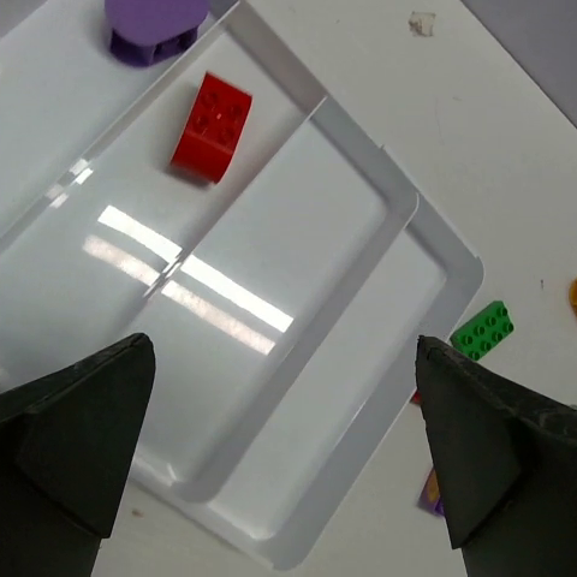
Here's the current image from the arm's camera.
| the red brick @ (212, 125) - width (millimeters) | 31 |
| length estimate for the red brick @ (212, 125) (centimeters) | 5.9 |
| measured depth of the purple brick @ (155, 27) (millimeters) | 274 |
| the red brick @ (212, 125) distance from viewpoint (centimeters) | 28.0 |
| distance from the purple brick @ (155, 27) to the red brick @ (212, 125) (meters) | 0.065 |
